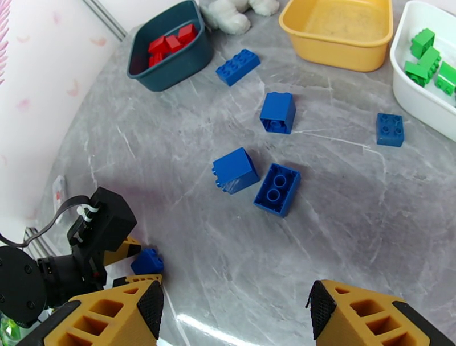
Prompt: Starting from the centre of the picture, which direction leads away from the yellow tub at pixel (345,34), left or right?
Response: left

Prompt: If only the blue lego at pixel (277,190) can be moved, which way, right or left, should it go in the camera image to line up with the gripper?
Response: left

